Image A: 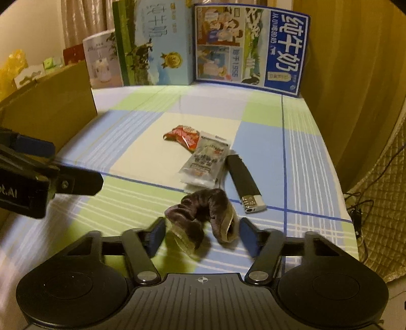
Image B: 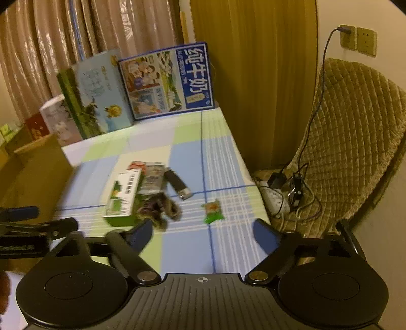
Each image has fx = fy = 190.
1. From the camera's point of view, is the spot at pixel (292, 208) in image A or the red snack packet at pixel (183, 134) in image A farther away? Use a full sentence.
Measured from the camera, the farther of the red snack packet at pixel (183, 134) in image A and the spot at pixel (292, 208) in image A is the red snack packet at pixel (183, 134) in image A.
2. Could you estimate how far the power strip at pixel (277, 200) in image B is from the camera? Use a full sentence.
The distance from the camera to the power strip at pixel (277, 200) in image B comes out to 0.640 m.
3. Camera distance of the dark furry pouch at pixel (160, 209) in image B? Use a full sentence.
The distance between the lens and the dark furry pouch at pixel (160, 209) in image B is 0.299 m.
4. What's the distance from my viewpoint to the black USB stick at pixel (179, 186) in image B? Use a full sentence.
From where the picture was taken, the black USB stick at pixel (179, 186) in image B is about 0.349 m away.
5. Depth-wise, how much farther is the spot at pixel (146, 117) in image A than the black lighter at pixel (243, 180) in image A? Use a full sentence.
The additional distance from the camera to the spot at pixel (146, 117) in image A, beyond the black lighter at pixel (243, 180) in image A, is 0.126 m.
